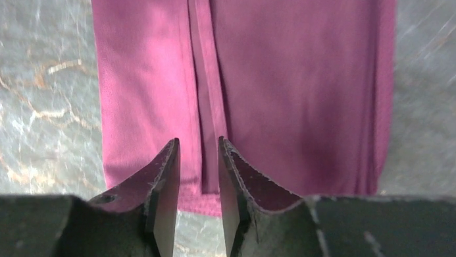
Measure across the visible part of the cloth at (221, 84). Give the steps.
Actual span ≈ 17.4 cm
Opposite edges: (99, 84), (391, 84)
Apparent span = 391 - 99 = 292 px
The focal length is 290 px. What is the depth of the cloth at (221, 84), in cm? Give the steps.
Distance from the camera = focal length × actual span / apparent span = 290 × 17.4 / 292 = 17.3 cm
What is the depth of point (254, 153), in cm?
16.8
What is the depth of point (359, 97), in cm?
14.6
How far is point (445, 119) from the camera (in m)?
0.14
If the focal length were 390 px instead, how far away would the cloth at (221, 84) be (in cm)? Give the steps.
Distance from the camera = focal length × actual span / apparent span = 390 × 17.4 / 292 = 23.2 cm
